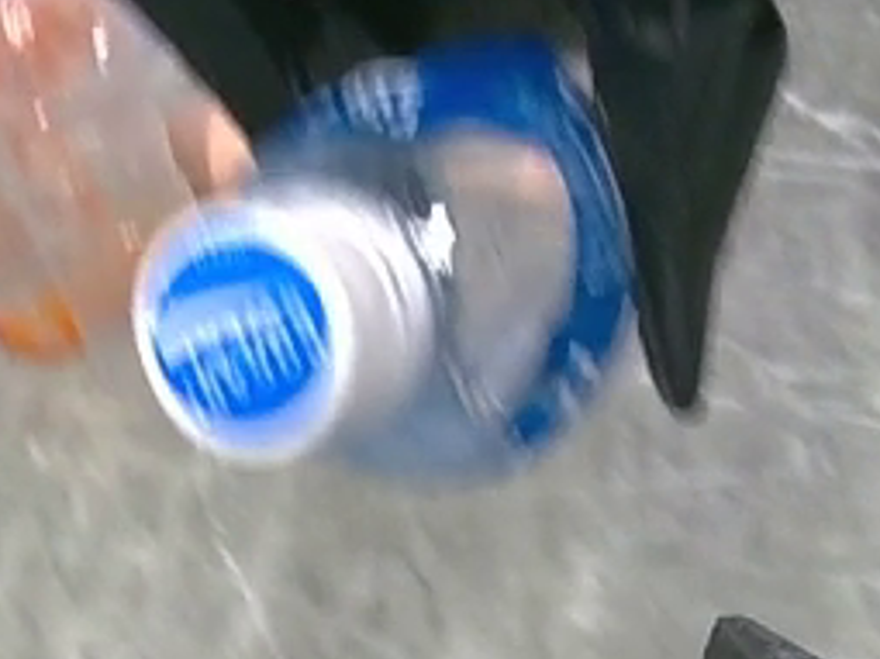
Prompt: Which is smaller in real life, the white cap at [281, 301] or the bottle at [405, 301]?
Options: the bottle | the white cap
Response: the white cap

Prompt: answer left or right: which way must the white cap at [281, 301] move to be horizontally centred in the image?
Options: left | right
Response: right

